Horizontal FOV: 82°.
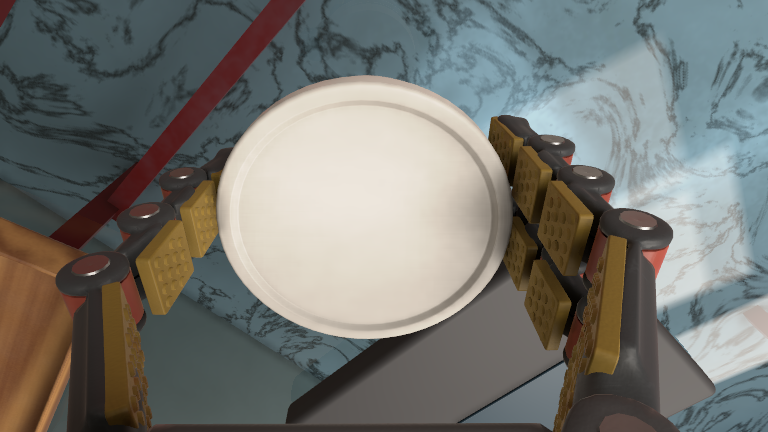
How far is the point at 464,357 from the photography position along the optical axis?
380 mm

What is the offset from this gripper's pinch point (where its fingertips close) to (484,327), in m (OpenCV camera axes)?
(0.089, 0.105, 0.194)

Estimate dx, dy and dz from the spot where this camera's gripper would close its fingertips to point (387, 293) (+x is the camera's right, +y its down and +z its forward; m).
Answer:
(0.008, 0.042, -0.003)

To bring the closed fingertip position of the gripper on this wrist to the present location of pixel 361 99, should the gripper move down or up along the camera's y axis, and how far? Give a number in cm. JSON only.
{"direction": "up", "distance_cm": 2.0}

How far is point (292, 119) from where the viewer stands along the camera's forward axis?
0.429ft

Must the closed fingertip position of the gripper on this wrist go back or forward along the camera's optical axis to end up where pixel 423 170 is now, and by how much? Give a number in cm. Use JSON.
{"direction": "back", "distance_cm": 2.7}

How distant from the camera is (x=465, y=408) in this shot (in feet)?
1.36

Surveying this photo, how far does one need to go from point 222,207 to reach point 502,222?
0.09m

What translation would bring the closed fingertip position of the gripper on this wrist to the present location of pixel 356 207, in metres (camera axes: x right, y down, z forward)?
(-0.003, 0.010, -0.021)

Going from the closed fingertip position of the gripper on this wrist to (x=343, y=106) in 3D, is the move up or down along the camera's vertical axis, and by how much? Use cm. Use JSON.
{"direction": "up", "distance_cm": 1.9}

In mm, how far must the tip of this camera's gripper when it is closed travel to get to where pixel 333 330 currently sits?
59

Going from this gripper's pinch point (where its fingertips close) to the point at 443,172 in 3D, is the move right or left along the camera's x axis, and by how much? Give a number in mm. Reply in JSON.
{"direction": "right", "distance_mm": 26}

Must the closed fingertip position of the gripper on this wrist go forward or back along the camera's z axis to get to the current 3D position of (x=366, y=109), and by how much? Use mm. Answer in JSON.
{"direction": "back", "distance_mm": 37}

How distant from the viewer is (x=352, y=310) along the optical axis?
169mm

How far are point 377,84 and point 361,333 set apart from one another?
0.10 metres

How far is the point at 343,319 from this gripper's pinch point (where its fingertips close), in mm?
54

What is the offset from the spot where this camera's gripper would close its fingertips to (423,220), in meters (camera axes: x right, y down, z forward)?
(0.020, 0.015, -0.018)

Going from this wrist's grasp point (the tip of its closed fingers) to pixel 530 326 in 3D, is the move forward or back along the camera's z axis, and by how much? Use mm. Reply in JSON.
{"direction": "forward", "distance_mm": 195}

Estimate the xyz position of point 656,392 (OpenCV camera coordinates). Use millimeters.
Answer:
(41, 27, 67)

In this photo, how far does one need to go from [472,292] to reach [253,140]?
0.09m
